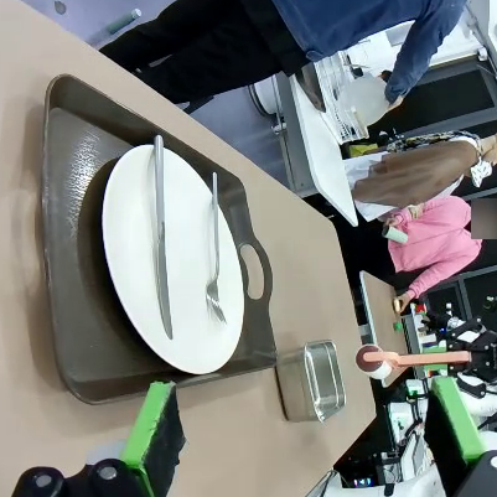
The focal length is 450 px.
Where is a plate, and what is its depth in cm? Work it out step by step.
Pixel: (174, 260)
Endpoints: (129, 152), (216, 369)
Size in the image = sqrt((216 - 129)^2 + (369 - 152)^2) = 234 px
True size ≈ 24.9 cm
Distance from the camera = focal length * true size / size in the image = 450 * 24.9 / 234 = 47.9 cm
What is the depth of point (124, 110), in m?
0.419
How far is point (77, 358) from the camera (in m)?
0.325
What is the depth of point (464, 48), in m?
4.086
